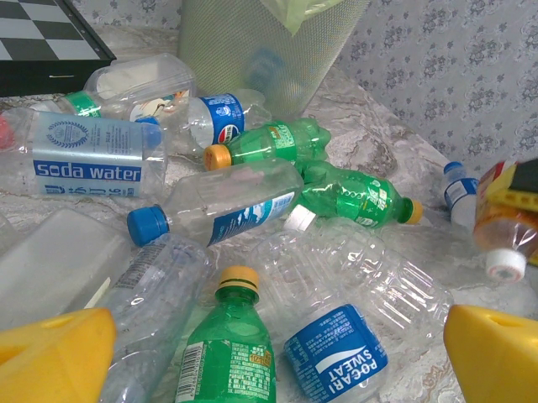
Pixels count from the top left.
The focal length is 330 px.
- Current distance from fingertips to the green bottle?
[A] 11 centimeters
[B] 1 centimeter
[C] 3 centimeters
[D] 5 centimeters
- [A]
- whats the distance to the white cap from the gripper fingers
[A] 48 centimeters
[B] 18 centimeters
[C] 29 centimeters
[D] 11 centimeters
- [C]
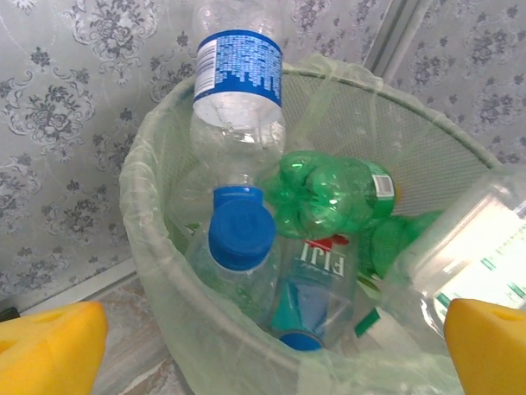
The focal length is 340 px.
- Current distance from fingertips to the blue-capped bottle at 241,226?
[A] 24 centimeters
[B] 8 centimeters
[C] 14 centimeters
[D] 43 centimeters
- [B]
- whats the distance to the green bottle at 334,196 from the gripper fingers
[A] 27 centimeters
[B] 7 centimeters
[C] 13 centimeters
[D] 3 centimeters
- [C]
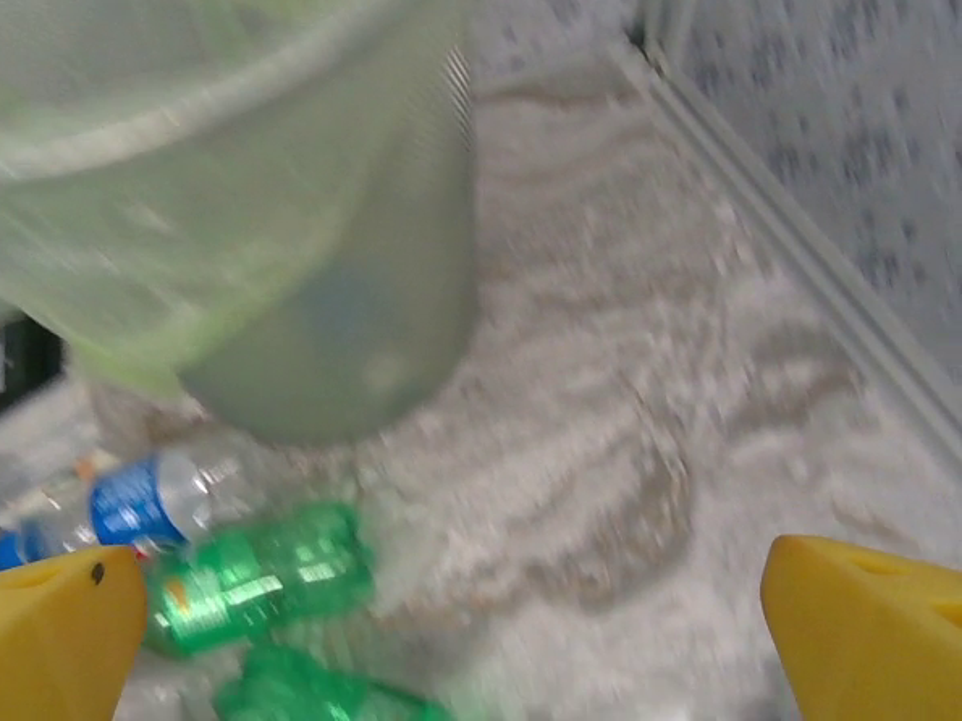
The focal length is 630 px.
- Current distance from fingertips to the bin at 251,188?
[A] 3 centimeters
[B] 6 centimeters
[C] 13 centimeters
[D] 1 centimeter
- [C]
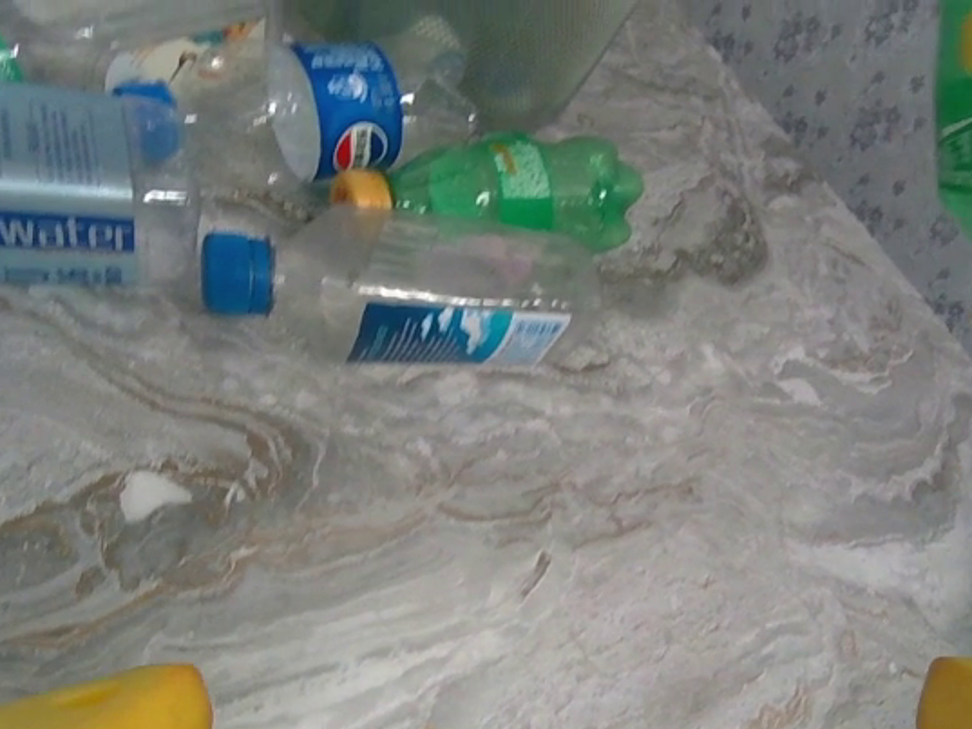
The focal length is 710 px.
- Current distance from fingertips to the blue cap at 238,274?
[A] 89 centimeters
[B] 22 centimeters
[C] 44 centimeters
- [B]
